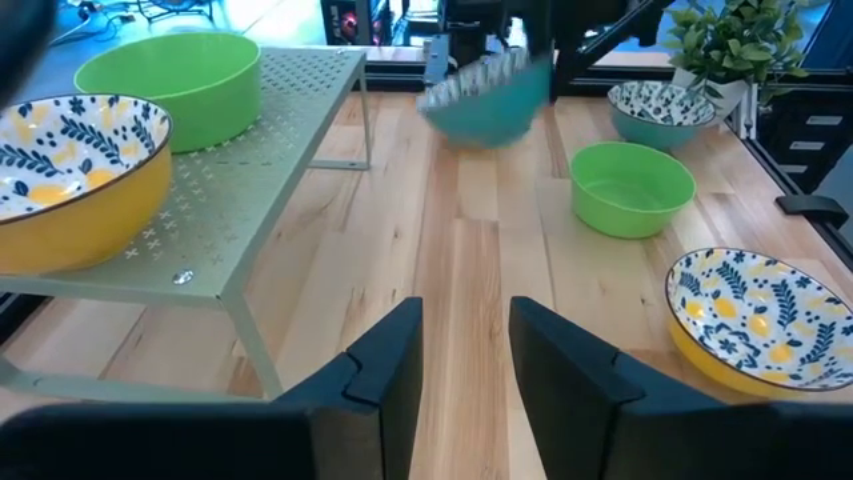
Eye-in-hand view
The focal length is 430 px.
[request] From the camera's point of view, is the green bowl @ [632, 182] or the yellow lemon-patterned mini bowl @ [760, 322] farther away?
[reply] the green bowl
[request] Width of the green bowl @ [632, 182] please.
[reply] ~11.4 cm
[request] I'd like the distance from the camera to the teal-patterned mini bowl @ [493, 124].
[reply] ~34.5 cm
